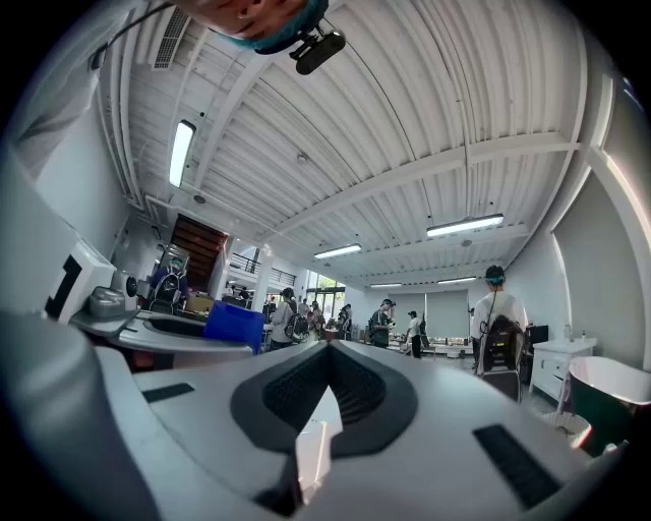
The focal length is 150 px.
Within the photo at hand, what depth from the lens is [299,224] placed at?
270.2 cm

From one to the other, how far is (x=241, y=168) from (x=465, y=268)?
234.17 inches

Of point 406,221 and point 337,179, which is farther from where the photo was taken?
point 406,221

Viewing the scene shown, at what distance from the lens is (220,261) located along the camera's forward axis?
3.491 m

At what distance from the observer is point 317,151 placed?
155.5 cm

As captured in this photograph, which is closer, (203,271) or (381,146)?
(381,146)

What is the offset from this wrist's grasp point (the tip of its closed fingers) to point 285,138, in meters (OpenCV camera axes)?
(-0.475, -1.474, 1.312)

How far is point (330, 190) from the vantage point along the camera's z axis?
7.027 feet

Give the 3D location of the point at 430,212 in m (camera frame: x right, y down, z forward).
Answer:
(1.703, -0.850, 2.167)

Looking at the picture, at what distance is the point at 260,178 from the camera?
6.543 feet

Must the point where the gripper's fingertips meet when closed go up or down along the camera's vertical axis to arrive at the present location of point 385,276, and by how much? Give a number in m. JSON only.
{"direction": "down", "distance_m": 0.407}

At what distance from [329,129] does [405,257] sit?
11.817 ft

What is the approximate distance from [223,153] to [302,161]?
111.6 centimetres

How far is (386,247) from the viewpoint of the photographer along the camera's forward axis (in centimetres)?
355.6

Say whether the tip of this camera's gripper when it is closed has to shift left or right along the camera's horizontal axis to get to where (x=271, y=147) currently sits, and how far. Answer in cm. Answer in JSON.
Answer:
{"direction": "left", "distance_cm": 67.5}

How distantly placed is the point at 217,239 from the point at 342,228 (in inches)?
126.18

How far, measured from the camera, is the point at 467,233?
2372mm

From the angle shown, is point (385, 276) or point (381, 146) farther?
point (385, 276)

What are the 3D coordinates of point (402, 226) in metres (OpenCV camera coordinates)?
(1.422, -0.708, 2.689)

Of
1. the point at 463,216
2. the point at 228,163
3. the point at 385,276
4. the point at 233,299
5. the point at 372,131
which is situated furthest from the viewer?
the point at 385,276

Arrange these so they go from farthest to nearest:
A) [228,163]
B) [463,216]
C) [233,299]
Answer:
[233,299] > [463,216] > [228,163]

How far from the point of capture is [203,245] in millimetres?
3347

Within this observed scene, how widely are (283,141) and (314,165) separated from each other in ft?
1.585

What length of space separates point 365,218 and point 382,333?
230.4cm

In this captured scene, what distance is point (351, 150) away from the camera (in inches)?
59.31

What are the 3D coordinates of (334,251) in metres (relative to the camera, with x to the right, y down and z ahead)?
(0.143, -0.256, 3.314)

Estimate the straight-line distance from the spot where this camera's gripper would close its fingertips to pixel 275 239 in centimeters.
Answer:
407.0
